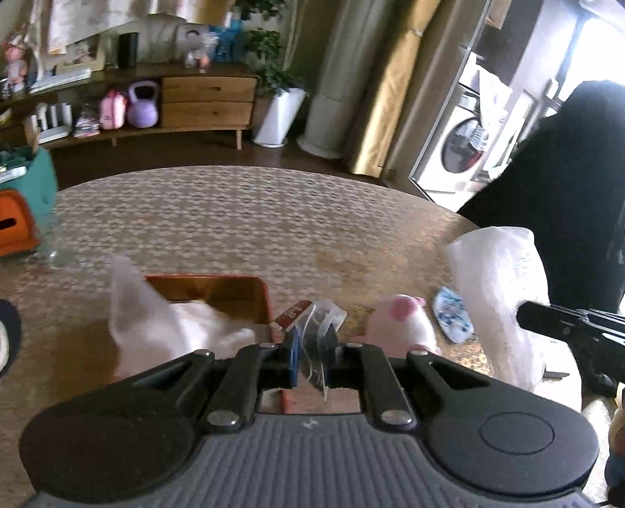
Operator: i need the depth for the white-and-pink plush toy at pixel column 400, row 325
Use millimeters. No need to be exact. Leave out the unit.
Robot: 354
Operator: Give me the direct distance from the surface at column 83, row 139 to the surface at column 419, row 144. Use millimeters. No need to be exact. Leave out the unit.
Robot: 1931
Operator: For this image, determine the depth of the gold-patterned cloth at pixel column 241, row 218. Use millimeters. No need to be exact. Leave out the unit.
Robot: 531
Operator: Distance of the orange-rimmed wooden box at pixel column 234, row 287 from camera < 700 mm? (Y/N)
Robot: Y
Operator: Can you tell how far the small blue printed pouch at pixel column 452, row 317 is from the camera? Use millimeters. No need to be exact. Leave out the unit.
Robot: 482
Operator: Give the depth of the surface at column 419, row 144 relative to the camera. Use millimeters. No need to be exact. Leave out the unit.
Robot: 1623
Operator: How far from the camera would you say the surface at column 100, row 85 is? Use millimeters. No need to be exact. Leave out the unit.
Robot: 1111
